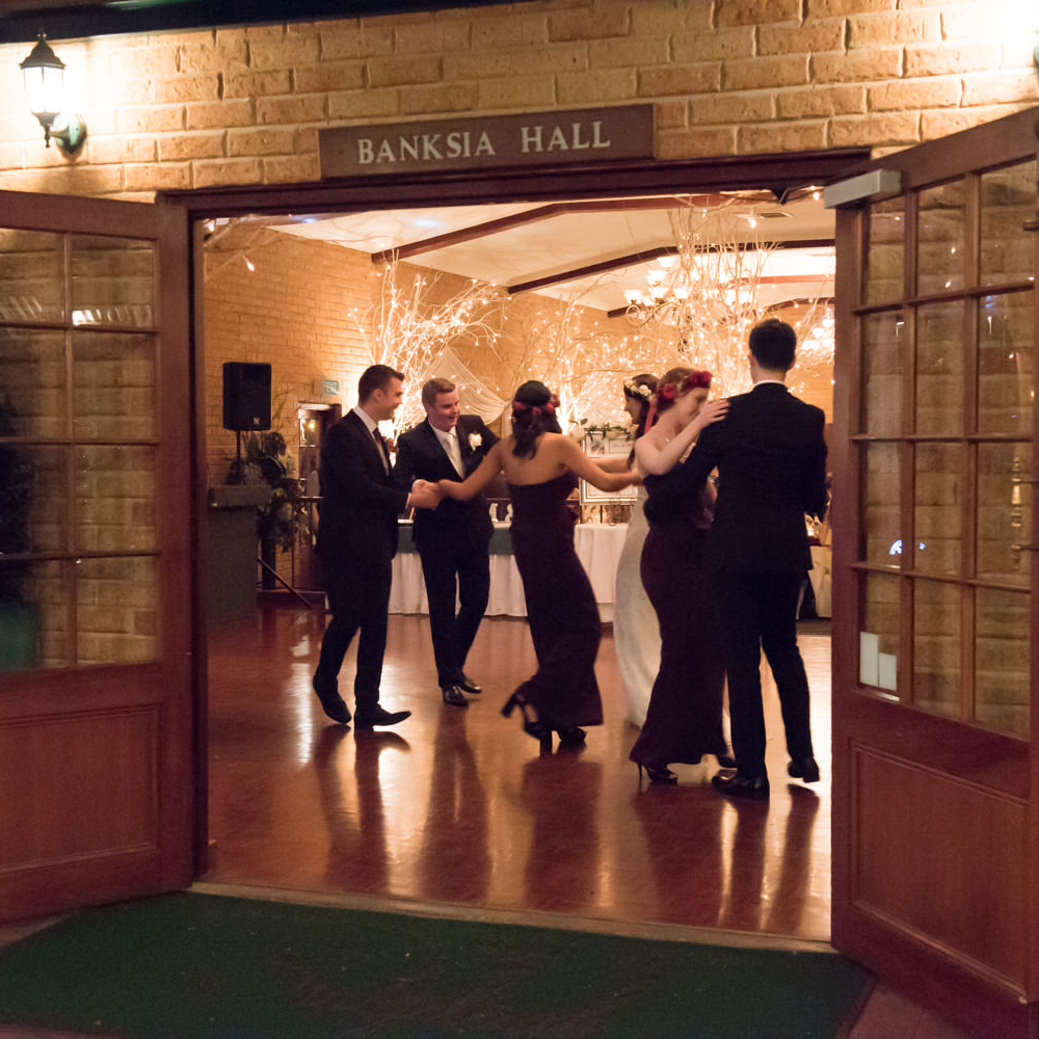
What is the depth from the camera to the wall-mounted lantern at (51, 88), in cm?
441.8
